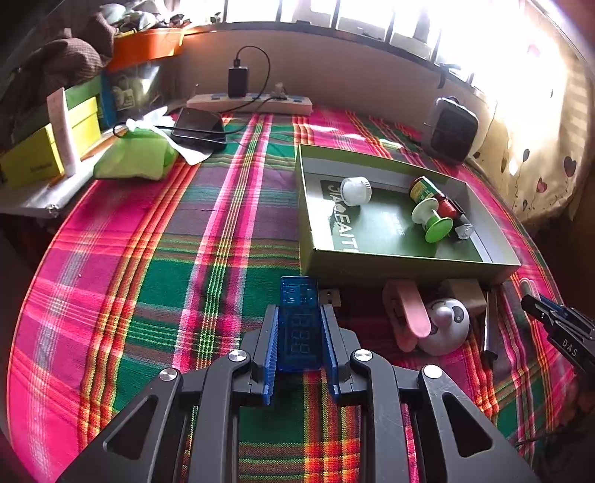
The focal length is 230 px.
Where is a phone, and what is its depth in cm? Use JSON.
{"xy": [198, 126], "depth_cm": 25.8}
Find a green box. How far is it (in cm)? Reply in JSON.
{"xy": [371, 260], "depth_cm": 13.1}
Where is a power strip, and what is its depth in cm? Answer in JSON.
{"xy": [249, 103], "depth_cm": 36.0}
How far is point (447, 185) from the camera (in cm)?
24.9
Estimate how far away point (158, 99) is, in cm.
39.0
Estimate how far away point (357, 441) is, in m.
0.09
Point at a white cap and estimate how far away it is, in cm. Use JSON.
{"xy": [355, 190], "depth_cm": 19.4}
